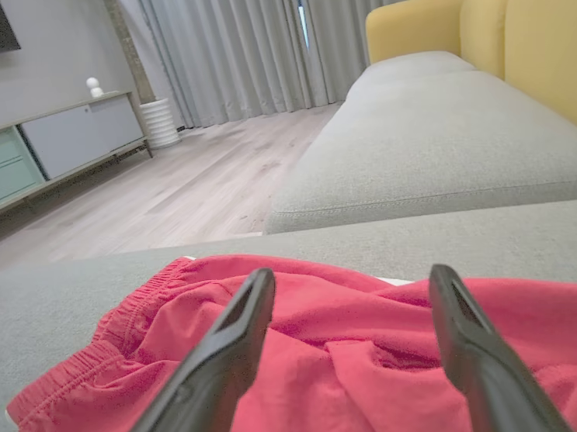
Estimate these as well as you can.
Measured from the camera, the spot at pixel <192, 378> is 0.074 metres away.
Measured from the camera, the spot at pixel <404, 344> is 0.183 metres away.
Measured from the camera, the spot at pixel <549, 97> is 0.836 metres away.
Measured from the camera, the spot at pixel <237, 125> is 3.668 metres away.
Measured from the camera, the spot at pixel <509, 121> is 0.652 metres away.
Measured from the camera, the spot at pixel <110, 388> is 0.213 metres away.
